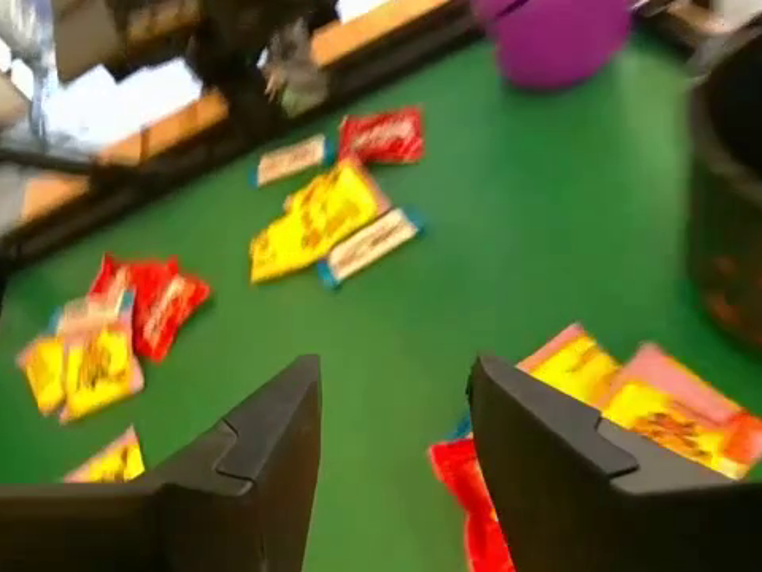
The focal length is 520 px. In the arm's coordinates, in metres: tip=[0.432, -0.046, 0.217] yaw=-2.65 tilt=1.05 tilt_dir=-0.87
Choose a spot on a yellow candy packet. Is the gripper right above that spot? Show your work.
Yellow candy packet: at (340, 200)
Spot straight below the gripper: (511, 557)
Gap right in the image: about -0.096 m
Gap up in the image: about 0.294 m
Image right, in the arm's axes = (cos(yaw), sin(yaw)) = (cos(-2.65), sin(-2.65)) = (-0.882, -0.472)
Image up, in the arm's axes = (-sin(yaw), cos(yaw)) = (0.472, -0.882)
Move = gap right * image right + gap up * image up = -0.096 * (-0.882, -0.472) + 0.294 * (0.472, -0.882) = (0.223, -0.214) m
New position = tip + move = (0.432, -0.046) + (0.223, -0.214) = (0.655, -0.260) m
Length of the move = sqrt(0.223^2 + (-0.214)^2) = 0.309 m
Lined up (within 0.02 m)? 0.309 >= 0.02, so no
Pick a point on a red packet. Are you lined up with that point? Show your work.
Red packet: at (380, 137)
Spot straight below the gripper: (511, 557)
Gap right in the image: about -0.056 m
Gap up in the image: about 0.364 m
Image right, in the arm's axes = (cos(yaw), sin(yaw)) = (cos(-2.65), sin(-2.65)) = (-0.882, -0.472)
Image up, in the arm's axes = (-sin(yaw), cos(yaw)) = (0.472, -0.882)
Move = gap right * image right + gap up * image up = -0.056 * (-0.882, -0.472) + 0.364 * (0.472, -0.882) = (0.221, -0.295) m
New position = tip + move = (0.432, -0.046) + (0.221, -0.295) = (0.653, -0.341) m
Length of the move = sqrt(0.221^2 + (-0.295)^2) = 0.369 m
Lined up (within 0.02 m)? 0.369 >= 0.02, so no
